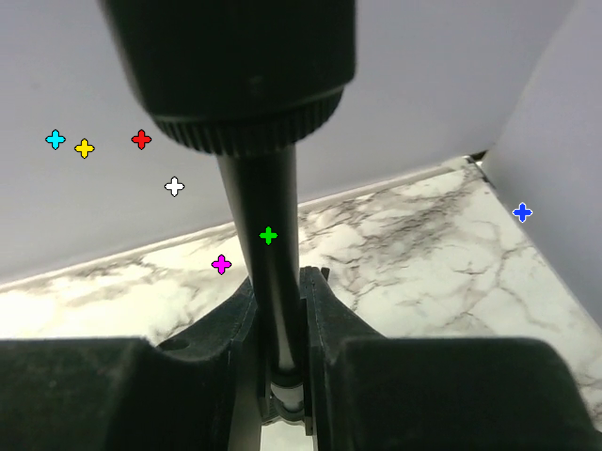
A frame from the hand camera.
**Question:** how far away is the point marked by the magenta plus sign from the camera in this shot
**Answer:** about 33.2 centimeters

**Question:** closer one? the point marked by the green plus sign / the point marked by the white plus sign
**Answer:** the point marked by the green plus sign

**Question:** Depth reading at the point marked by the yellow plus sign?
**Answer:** about 24.9 centimeters

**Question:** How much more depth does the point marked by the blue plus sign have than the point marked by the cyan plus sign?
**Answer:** about 15.0 centimeters

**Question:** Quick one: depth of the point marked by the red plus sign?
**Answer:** about 25.8 centimeters

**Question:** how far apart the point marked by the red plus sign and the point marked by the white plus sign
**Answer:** about 5.5 centimeters

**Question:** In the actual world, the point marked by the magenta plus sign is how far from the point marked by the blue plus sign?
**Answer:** about 31.3 centimeters

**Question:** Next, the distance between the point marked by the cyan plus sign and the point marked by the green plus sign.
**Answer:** about 23.2 centimeters

